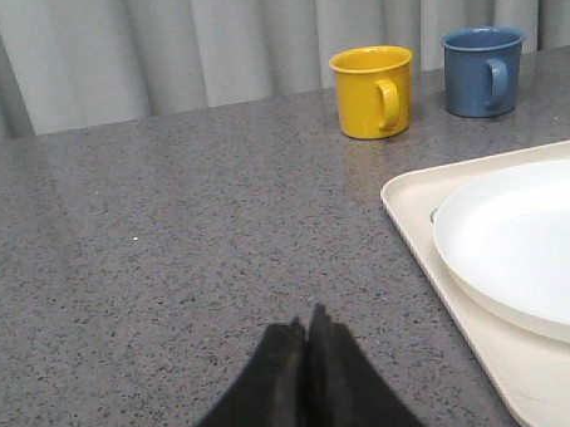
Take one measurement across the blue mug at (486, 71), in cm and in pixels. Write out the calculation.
Real size ≈ 6.6 cm
Endpoints: (445, 71), (517, 71)
Size in the image = 517 − 445 = 72 px
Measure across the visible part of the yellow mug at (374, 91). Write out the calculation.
Real size ≈ 6.7 cm
Endpoints: (337, 96), (410, 88)
Size in the image = √((410 − 337)² + (96 − 88)²) = 73 px
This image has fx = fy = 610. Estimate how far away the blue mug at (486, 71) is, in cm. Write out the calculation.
Distance = focal length × real size / size in the image = 610 × 6.6 / 72 = 55.9 cm
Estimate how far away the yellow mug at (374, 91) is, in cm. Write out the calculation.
Distance = focal length × real size / size in the image = 610 × 6.7 / 73 = 56.0 cm
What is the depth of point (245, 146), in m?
0.608
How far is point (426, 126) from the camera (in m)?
0.595
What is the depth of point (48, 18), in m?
0.652
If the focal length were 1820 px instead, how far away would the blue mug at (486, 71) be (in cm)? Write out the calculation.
Distance = focal length × real size / size in the image = 1820 × 6.6 / 72 = 166.8 cm
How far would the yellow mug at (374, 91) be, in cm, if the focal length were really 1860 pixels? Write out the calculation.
Distance = focal length × real size / size in the image = 1860 × 6.7 / 73 = 170.7 cm
